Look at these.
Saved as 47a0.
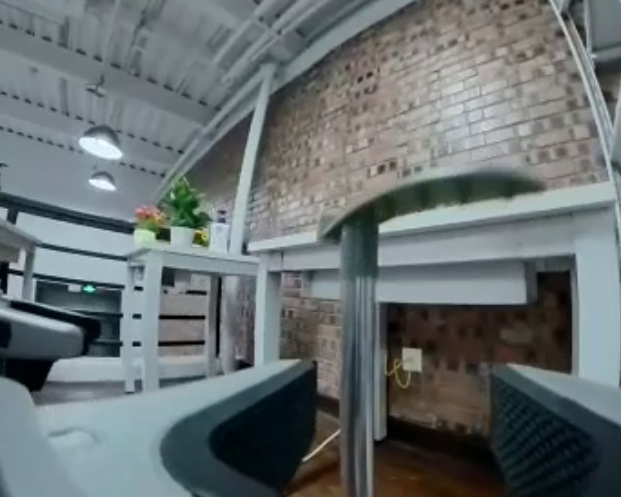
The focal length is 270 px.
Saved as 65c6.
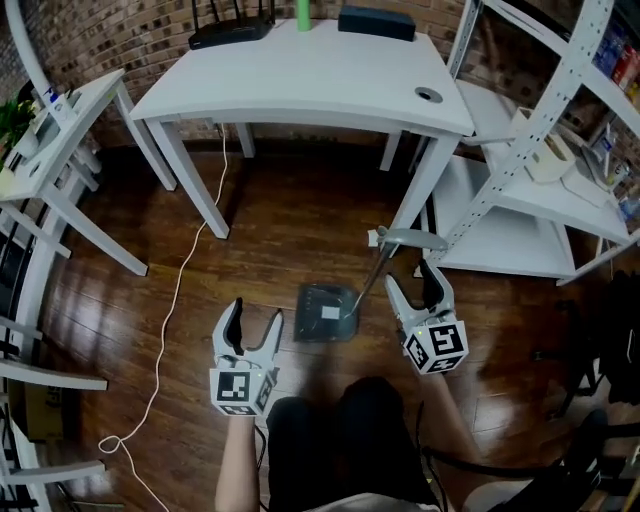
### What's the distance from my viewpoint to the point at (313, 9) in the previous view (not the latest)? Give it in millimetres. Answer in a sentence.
The depth is 1616 millimetres.

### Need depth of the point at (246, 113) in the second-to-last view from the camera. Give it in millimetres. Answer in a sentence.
I'd estimate 2827 millimetres.

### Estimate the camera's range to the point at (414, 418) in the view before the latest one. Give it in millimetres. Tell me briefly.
Looks like 931 millimetres.

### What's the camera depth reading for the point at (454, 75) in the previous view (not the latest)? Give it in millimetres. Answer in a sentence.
I'd estimate 963 millimetres.

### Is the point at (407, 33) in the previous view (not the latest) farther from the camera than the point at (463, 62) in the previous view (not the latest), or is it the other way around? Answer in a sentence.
The point at (407, 33) in the previous view (not the latest) is more distant.

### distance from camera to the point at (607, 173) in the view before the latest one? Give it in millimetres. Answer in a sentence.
It's about 485 millimetres away.

